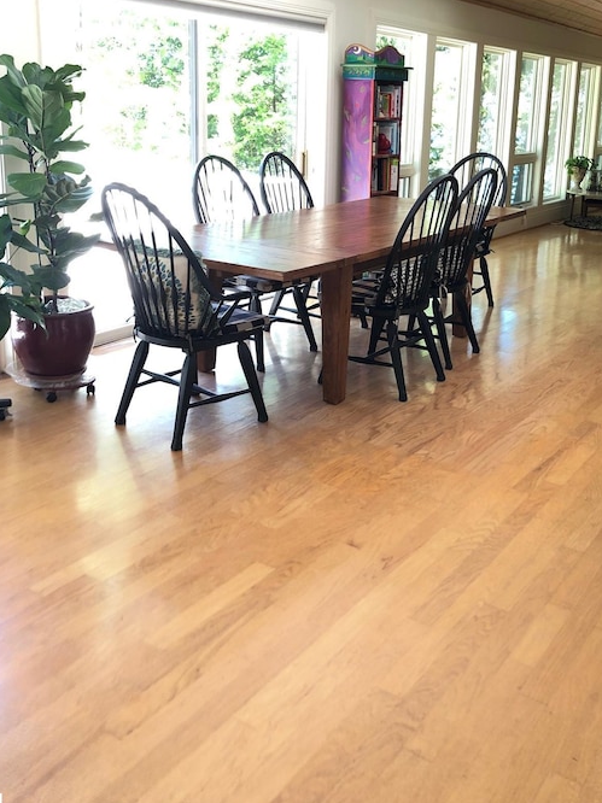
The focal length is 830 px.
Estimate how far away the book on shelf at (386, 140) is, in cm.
619.5
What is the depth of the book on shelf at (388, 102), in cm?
607.4
